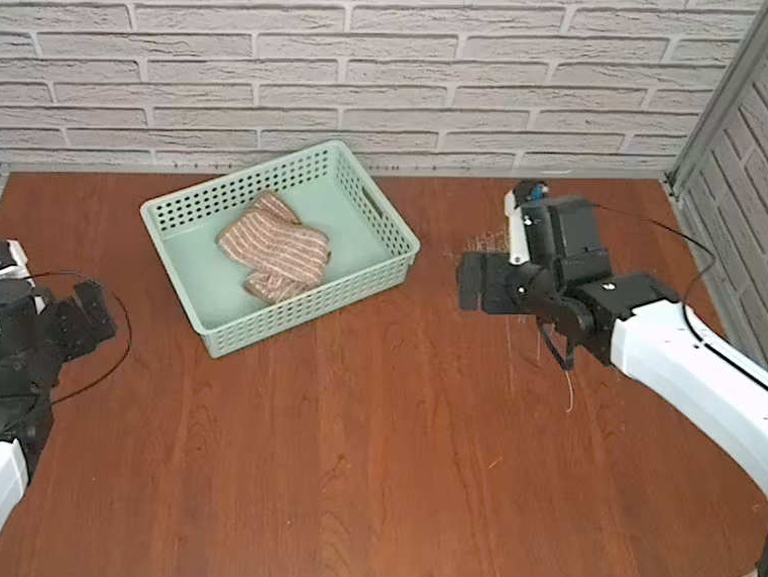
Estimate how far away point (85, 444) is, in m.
0.938
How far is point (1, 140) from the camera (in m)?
1.229
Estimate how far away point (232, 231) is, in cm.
110.6
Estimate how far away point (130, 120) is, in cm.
119.2
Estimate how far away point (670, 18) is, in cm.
104.7
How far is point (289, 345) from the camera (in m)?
1.026
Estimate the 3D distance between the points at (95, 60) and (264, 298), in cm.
44.3
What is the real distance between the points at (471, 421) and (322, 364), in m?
0.210
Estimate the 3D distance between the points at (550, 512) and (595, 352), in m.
0.340
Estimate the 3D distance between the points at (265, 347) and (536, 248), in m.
0.439
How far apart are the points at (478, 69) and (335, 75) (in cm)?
21.9
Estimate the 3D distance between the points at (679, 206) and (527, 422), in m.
0.550
